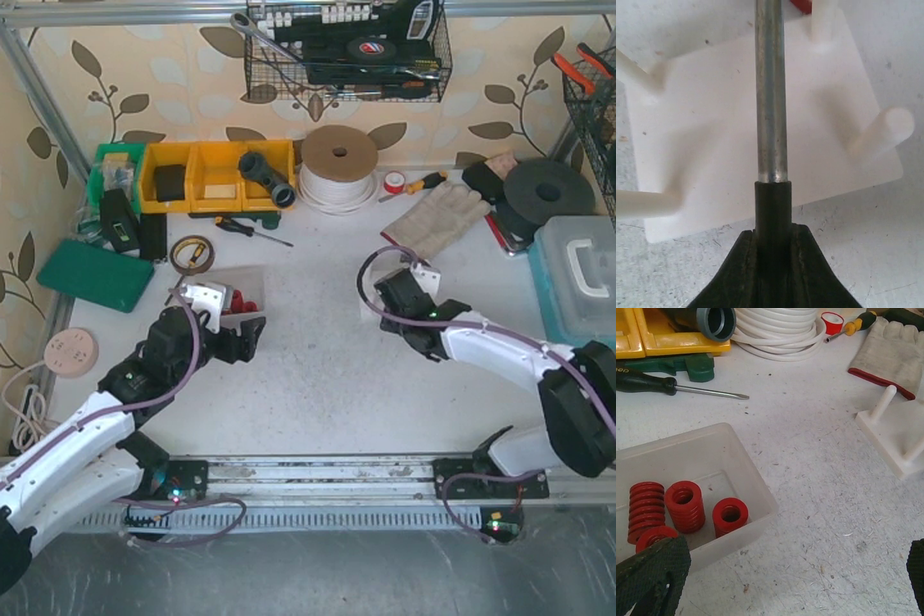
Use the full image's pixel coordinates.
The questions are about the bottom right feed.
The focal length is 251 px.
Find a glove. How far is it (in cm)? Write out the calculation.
Location: (895, 350)
Edge pixels: (863, 341), (923, 368)
Apparent size = √((923 − 863)² + (368 − 341)²) = 66 px
Actual size ≈ 13.3 cm
Distance = focal length × actual size ÷ apparent size = 251 × 13.3 ÷ 66 = 50.6 cm
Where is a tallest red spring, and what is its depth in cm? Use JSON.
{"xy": [646, 510], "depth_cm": 21.9}
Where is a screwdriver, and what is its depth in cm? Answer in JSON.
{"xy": [667, 385], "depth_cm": 33.0}
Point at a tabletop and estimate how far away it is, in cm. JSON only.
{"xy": [815, 481], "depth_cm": 31.0}
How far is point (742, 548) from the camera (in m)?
0.246
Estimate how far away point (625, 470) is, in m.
0.219
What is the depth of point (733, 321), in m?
0.358
